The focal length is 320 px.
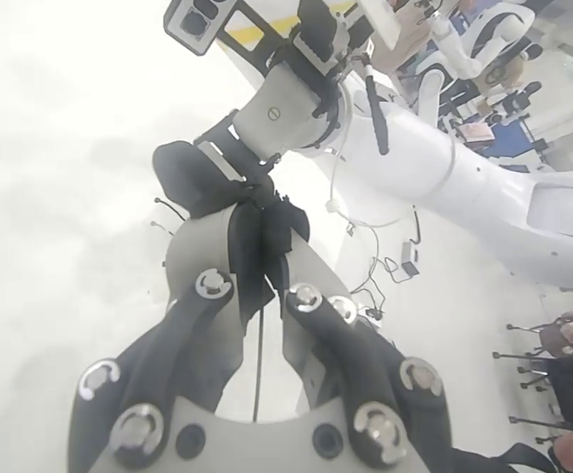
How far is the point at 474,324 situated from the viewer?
2923mm

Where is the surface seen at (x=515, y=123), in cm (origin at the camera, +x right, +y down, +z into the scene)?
(275.7, -139.3, 394.6)

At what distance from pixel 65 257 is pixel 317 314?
0.28 metres

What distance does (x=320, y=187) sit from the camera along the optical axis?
63.6 cm

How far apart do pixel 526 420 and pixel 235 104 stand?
11.238 feet

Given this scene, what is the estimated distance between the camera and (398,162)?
1.037ft

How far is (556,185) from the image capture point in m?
0.37

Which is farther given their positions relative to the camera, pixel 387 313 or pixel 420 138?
pixel 387 313

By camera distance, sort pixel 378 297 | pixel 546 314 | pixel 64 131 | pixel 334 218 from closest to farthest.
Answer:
pixel 64 131, pixel 334 218, pixel 378 297, pixel 546 314

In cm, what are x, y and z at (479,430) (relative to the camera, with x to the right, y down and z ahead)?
(124.8, 124.9, 225.9)

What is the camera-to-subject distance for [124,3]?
0.43 metres

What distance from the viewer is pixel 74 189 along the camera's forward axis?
30.0 cm

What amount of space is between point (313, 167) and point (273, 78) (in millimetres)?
461

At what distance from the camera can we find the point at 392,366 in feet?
0.26

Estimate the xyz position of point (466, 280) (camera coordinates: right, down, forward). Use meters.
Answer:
(1.701, 0.403, 3.191)

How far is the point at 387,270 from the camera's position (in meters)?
2.22

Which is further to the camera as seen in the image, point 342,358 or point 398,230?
point 398,230

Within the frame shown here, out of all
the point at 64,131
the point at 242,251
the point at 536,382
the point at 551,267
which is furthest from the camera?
the point at 536,382

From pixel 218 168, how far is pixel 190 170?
0.02 metres

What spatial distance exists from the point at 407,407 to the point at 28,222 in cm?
31.9

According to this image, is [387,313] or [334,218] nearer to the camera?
[334,218]

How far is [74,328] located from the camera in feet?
0.86

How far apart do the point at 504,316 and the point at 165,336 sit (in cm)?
422.3
